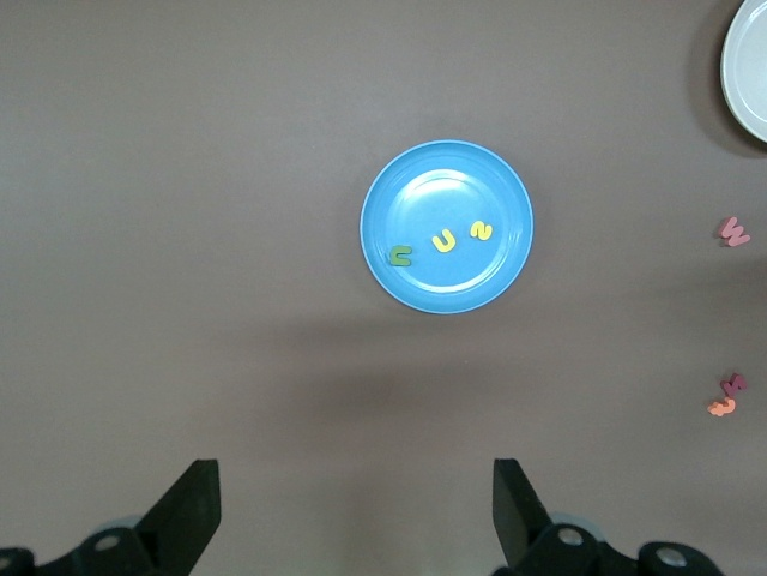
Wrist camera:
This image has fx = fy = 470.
- The blue plate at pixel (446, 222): does the gripper go up or down in its camera picture to point straight at it? Tell me briefly.
- Go up to aim at the blue plate.
- If we only count the gripper's forward direction, how far is the blue plate from the fingertips? Round it. Tell me briefly.
- It's 39 cm.
- In which direction and by how much should the end effector translate sideways to align with the blue plate? Round it. Tell me briefly.
- About 8 cm to the right, I think.
